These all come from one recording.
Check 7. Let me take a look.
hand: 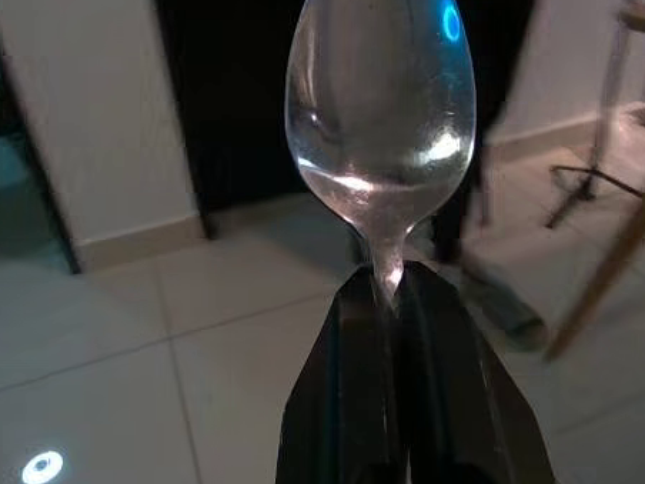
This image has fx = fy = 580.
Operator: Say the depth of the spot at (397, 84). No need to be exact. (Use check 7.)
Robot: Approx. 11 cm
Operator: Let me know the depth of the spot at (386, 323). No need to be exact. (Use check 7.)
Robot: Approx. 8 cm
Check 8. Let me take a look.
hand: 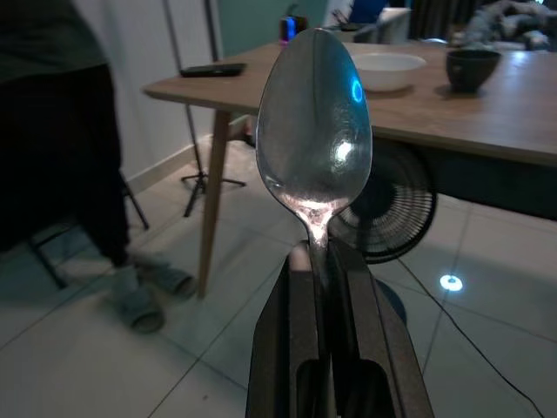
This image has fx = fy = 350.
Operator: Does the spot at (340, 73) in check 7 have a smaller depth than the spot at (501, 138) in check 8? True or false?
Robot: True
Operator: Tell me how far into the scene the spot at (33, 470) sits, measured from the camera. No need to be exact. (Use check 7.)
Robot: Approx. 100 cm
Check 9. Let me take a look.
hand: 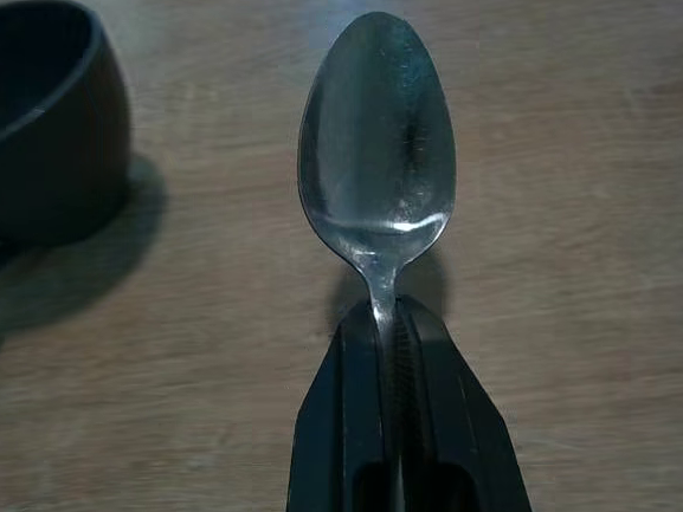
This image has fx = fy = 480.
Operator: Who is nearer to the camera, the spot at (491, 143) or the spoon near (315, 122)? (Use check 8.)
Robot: The spoon near (315, 122)
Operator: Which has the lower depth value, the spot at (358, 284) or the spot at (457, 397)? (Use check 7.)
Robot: The spot at (457, 397)
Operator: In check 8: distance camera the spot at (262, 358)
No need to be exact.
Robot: Approx. 7 cm
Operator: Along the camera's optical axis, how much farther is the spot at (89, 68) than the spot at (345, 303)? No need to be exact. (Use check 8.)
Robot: Approx. 88 cm
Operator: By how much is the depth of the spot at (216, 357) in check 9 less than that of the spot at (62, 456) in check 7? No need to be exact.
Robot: 87 cm
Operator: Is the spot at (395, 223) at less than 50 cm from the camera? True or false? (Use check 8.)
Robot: False
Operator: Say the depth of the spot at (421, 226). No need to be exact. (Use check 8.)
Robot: Approx. 80 cm
